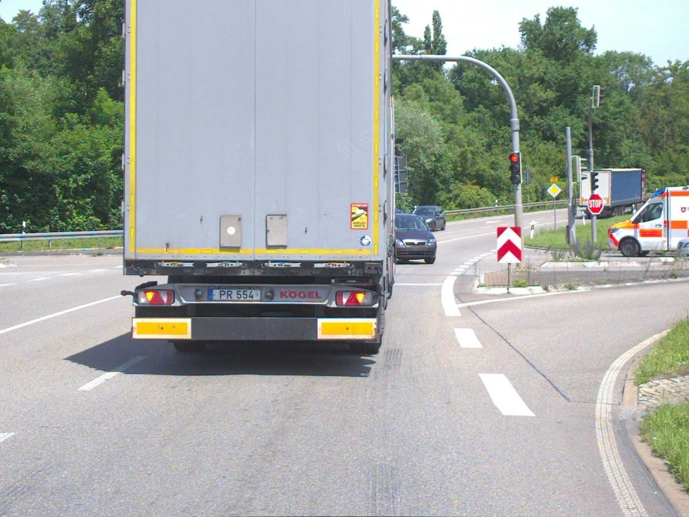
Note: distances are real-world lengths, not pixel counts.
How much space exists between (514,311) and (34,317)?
7954 mm

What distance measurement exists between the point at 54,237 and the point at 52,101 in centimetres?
855

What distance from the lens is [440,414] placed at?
39.1 feet

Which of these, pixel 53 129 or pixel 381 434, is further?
pixel 53 129

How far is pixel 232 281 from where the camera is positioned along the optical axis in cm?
1671

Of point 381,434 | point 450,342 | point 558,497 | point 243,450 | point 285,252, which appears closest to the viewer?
point 558,497

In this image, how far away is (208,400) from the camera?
41.5 feet

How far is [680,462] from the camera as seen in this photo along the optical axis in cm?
945

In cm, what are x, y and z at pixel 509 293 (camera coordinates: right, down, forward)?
(337, 71, 3020)

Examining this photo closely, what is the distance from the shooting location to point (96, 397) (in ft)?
41.9

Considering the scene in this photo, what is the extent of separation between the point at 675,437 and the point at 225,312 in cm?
630

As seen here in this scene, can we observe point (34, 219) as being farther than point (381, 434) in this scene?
Yes

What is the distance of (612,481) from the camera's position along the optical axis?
29.1ft

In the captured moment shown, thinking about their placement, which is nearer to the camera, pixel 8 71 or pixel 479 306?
pixel 479 306

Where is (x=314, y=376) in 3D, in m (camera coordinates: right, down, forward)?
(-0.30, 1.15, 14.55)

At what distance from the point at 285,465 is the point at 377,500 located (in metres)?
1.21

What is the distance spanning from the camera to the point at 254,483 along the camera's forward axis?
876 centimetres

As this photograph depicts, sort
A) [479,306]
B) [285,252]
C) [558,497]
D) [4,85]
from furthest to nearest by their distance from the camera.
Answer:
[4,85] > [479,306] > [285,252] > [558,497]

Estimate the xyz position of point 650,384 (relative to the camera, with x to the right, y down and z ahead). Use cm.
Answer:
(278, 114, 1343)

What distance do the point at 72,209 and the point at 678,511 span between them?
64208 millimetres

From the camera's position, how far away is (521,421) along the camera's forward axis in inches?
458

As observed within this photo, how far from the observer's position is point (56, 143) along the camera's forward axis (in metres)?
68.9

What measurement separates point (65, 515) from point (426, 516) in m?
1.90
